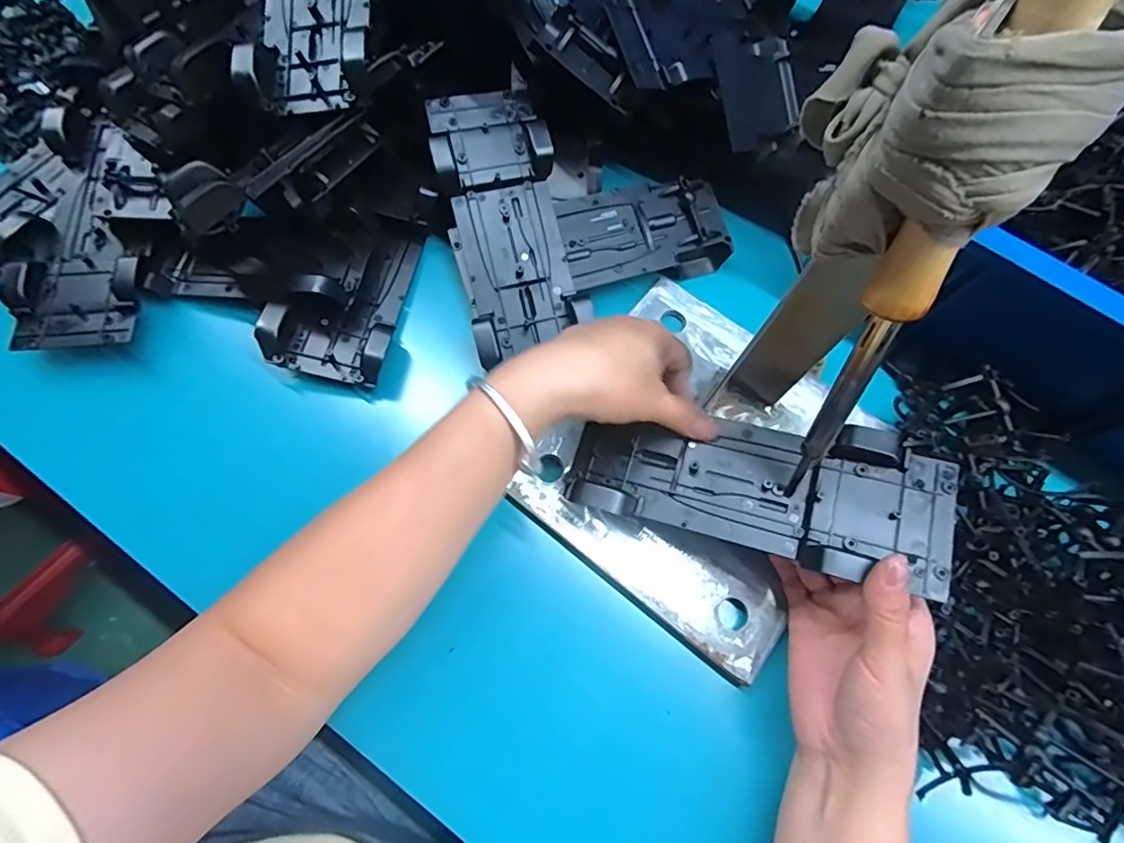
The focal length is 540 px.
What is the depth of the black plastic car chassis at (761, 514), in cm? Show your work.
Opposite edges: (578, 444), (954, 534)
Physical span ≈ 20.5 cm
Span in pixels = √((954 − 578)² + (534 − 444)²) = 387 px
Depth = focal length × physical span / span in pixels = 540 × 20.5 / 387 = 28.6 cm
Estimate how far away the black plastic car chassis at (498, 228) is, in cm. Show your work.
Opposite edges: (475, 93), (537, 344)
Physical span ≈ 17.3 cm
Span in pixels = √((537 − 475)² + (344 − 93)²) = 259 px
Depth = focal length × physical span / span in pixels = 540 × 17.3 / 259 = 36.1 cm
